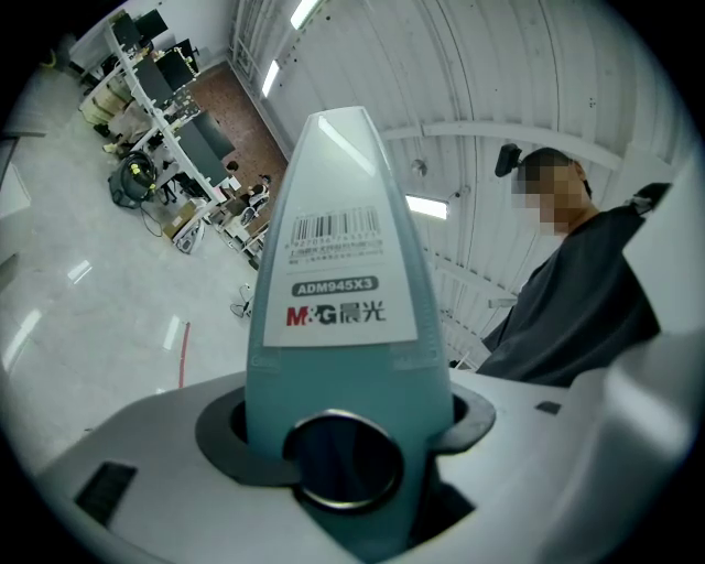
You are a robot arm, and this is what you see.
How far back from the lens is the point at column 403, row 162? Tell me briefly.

Around 2.00 m.

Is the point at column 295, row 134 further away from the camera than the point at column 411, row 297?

Yes.

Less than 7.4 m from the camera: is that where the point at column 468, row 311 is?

Yes.

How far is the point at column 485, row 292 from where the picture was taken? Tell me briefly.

Approximately 2.22 m.

